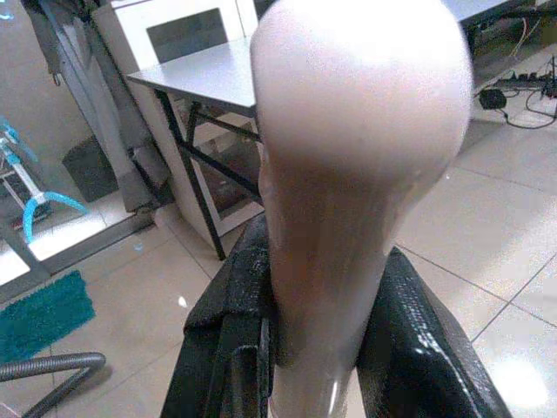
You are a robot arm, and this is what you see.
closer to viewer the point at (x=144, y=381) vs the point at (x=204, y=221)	the point at (x=144, y=381)
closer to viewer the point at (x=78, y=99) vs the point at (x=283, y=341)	the point at (x=283, y=341)
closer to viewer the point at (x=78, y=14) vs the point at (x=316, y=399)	the point at (x=316, y=399)
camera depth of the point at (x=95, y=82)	116.5 cm
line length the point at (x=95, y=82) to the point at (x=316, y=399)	133.4 cm
